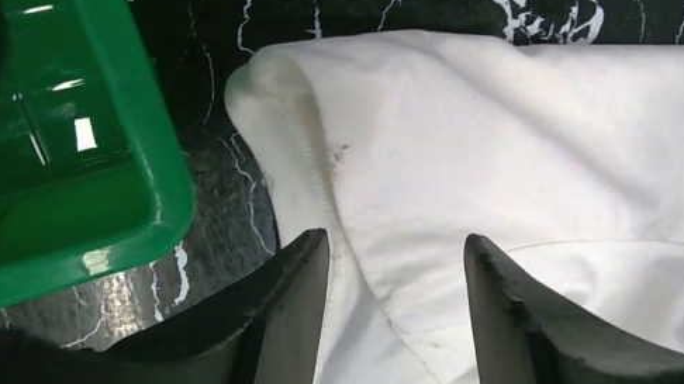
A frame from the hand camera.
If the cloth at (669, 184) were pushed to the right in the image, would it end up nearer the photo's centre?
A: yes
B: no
B
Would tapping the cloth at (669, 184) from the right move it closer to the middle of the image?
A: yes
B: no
A
